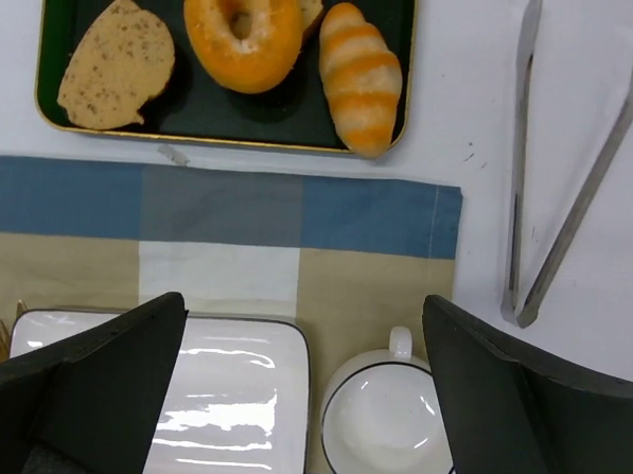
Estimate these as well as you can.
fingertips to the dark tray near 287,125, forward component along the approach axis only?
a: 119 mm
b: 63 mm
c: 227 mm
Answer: c
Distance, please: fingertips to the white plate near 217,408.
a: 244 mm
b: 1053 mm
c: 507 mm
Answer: a
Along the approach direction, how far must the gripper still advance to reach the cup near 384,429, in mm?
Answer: 29 mm.
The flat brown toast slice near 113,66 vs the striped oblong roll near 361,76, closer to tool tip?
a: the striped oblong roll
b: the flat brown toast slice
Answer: a
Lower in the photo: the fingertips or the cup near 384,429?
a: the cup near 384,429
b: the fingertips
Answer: a
